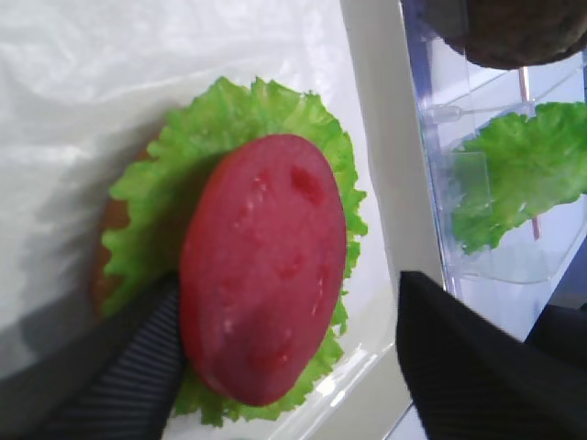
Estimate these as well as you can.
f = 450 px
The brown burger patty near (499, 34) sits 238 millimetres from the camera.
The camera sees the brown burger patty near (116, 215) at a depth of 120 millimetres.
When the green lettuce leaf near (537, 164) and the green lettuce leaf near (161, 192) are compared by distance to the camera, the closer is the green lettuce leaf near (161, 192).
